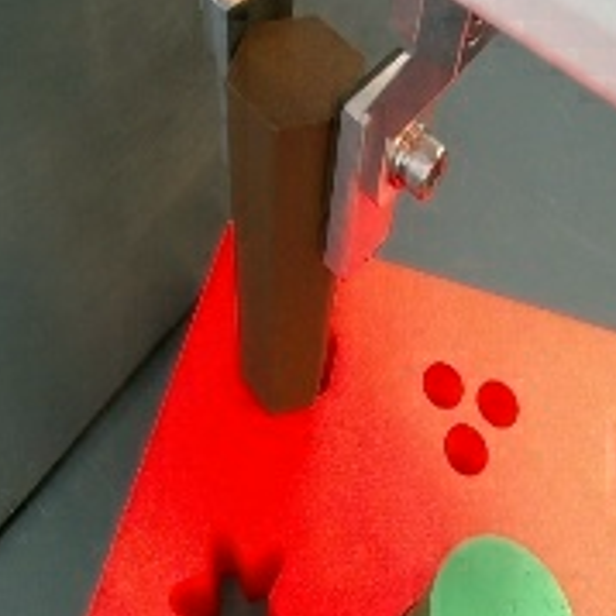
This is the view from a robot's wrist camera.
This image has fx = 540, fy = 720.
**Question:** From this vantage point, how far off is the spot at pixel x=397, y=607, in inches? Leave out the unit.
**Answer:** 6.7

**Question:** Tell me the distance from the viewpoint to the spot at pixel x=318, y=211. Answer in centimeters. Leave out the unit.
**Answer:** 13.2

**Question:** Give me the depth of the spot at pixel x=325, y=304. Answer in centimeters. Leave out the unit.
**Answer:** 16.0

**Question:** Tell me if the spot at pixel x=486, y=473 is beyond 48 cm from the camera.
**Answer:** No

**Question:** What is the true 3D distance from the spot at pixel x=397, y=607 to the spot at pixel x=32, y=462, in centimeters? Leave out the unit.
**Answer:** 15.5

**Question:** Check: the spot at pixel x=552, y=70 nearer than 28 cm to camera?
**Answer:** No

